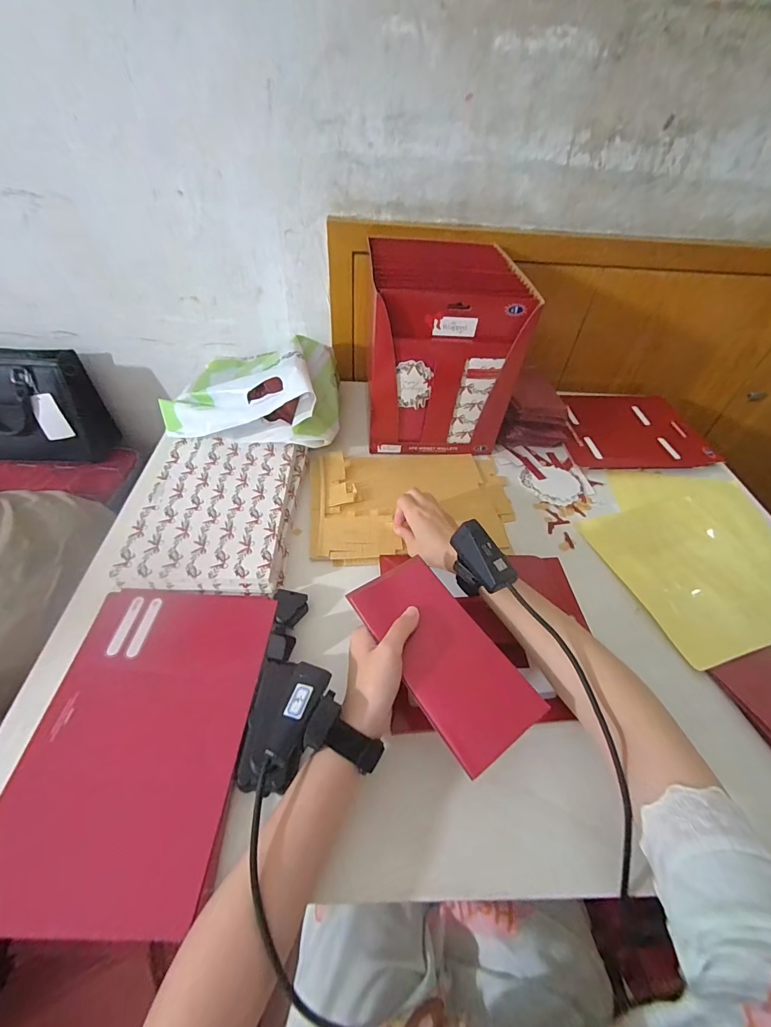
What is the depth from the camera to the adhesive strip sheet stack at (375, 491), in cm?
56.7
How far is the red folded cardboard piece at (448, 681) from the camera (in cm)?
35.5
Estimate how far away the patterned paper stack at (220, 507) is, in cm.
52.4
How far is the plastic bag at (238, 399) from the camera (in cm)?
62.3
